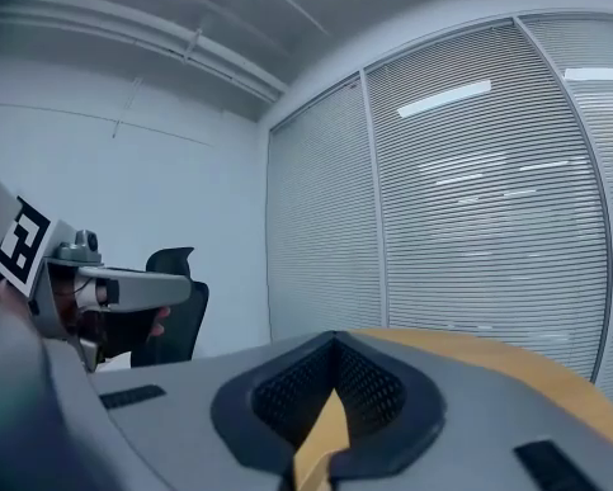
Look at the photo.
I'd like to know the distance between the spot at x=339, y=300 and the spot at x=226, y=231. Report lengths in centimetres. About 115.7 cm.
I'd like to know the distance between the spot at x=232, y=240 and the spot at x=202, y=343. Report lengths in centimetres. About 91.1 cm.
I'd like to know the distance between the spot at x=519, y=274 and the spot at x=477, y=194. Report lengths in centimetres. About 38.9 cm.
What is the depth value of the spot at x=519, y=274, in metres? Its depth is about 0.480 m.
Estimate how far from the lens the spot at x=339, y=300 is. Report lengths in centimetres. The camera is 115.7 cm from the spot at x=339, y=300.
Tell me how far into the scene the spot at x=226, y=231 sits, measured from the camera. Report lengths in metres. Approximately 1.693 m.
